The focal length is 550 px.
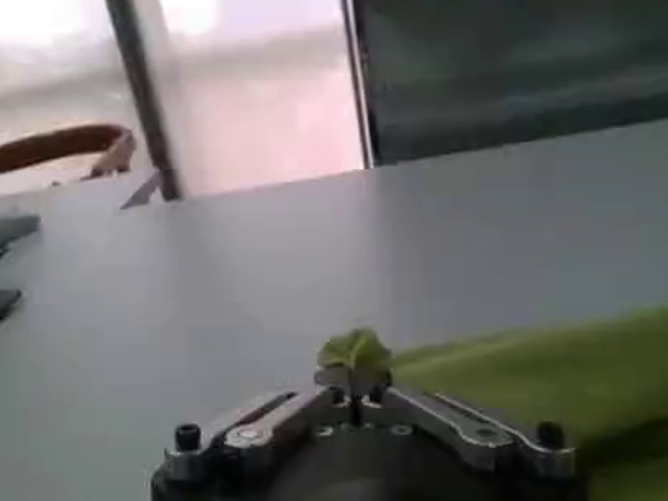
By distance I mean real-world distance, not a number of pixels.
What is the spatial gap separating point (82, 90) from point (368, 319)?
5.644 ft

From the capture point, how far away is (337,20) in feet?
5.314

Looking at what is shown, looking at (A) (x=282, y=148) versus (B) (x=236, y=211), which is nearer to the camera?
(B) (x=236, y=211)

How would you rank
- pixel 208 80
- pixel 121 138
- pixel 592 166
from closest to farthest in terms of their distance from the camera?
pixel 592 166
pixel 121 138
pixel 208 80

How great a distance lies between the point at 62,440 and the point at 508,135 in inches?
56.56

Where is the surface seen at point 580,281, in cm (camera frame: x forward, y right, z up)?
(36.4, 16.2, -2.0)

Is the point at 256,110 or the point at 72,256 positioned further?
the point at 256,110

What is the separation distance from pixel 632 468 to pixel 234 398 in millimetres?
197

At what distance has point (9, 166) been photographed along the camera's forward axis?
1689 millimetres

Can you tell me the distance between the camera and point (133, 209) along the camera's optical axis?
69.0 cm

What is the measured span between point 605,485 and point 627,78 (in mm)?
1190

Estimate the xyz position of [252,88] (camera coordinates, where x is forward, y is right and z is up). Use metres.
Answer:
(1.720, -0.259, 0.512)

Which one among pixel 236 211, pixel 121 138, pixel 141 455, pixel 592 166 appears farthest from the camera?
pixel 121 138

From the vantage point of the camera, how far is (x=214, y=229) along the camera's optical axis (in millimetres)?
571

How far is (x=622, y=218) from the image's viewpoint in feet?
1.433

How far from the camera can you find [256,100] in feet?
5.689

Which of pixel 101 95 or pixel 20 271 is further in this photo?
pixel 101 95

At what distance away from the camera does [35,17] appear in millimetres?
1662

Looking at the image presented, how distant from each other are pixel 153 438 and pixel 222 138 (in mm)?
1593

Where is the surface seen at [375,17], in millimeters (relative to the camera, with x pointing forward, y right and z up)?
(1430, 108, 613)

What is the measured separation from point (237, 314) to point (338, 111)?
1423mm

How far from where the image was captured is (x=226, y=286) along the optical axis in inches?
17.59

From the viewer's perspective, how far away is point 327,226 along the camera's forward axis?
528 millimetres
